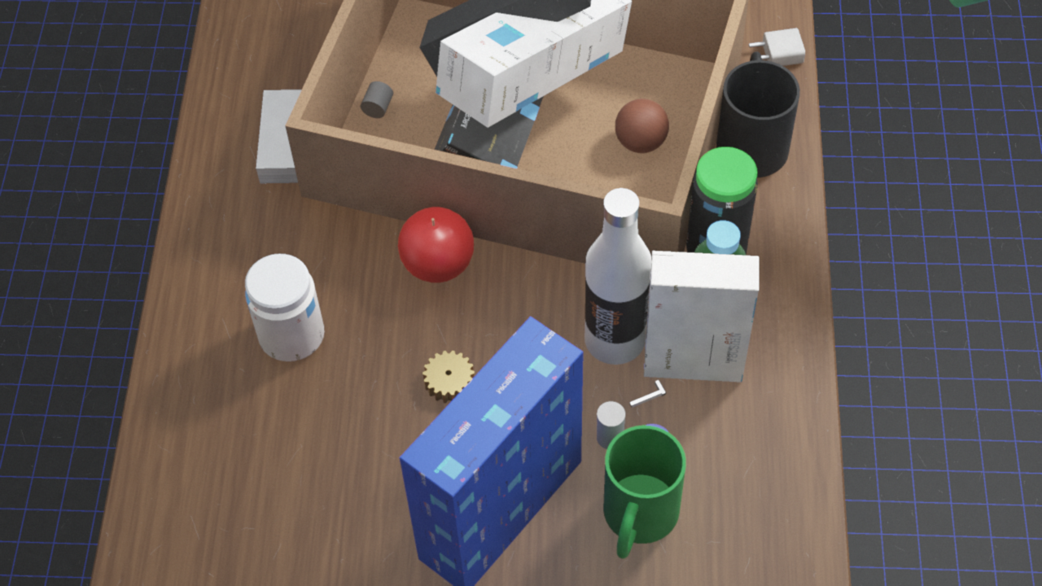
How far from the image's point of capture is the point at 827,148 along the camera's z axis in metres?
2.712

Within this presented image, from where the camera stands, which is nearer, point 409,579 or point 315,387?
point 409,579

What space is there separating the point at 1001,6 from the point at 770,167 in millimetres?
1304

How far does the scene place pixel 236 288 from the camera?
1.696 meters

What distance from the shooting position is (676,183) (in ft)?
5.739

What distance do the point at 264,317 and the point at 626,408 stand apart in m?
0.354

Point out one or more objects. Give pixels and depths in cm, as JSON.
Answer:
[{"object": "gear", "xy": [447, 375], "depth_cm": 161.7}, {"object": "hex key", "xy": [650, 396], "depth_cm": 161.3}]

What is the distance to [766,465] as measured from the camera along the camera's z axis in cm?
157.8

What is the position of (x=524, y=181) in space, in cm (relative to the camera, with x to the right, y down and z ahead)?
(0.4, -10.7, 161.2)

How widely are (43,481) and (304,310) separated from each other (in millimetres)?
1006

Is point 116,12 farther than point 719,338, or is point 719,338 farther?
point 116,12

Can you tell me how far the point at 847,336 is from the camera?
8.283ft

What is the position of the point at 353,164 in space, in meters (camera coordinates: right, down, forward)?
(-0.167, -0.128, 1.676)

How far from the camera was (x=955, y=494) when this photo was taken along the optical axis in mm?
2383

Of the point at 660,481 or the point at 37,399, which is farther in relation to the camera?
the point at 37,399

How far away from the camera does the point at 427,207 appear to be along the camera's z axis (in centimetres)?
170.2

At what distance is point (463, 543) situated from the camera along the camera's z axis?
4.680ft

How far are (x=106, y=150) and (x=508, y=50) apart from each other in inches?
50.98
